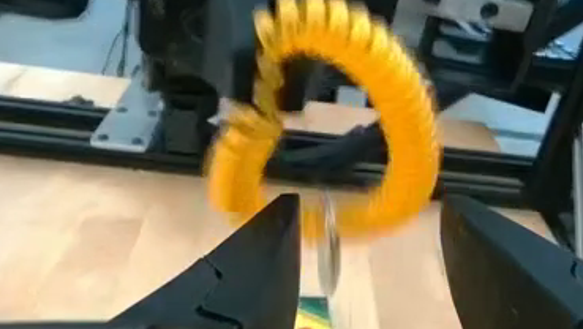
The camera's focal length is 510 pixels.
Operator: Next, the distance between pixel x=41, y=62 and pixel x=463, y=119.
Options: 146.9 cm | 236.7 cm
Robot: 236.7 cm
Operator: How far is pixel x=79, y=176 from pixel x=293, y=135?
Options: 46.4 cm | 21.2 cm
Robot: 21.2 cm
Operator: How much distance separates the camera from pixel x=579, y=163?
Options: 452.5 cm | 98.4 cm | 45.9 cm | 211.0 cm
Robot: 45.9 cm
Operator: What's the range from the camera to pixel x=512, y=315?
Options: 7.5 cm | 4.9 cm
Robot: 7.5 cm
